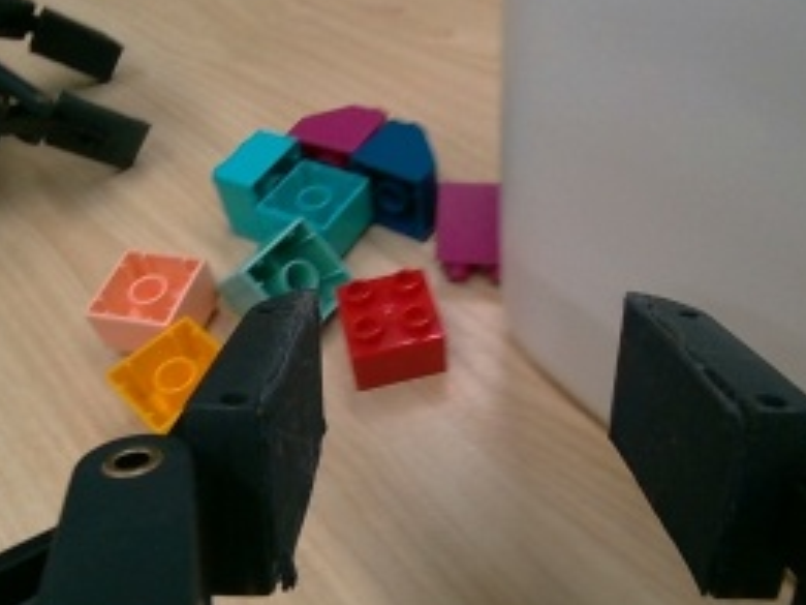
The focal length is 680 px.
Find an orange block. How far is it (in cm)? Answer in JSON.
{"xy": [156, 376], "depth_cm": 20.8}
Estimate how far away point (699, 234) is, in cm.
12.6
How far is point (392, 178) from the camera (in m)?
0.26
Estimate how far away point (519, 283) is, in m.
0.20
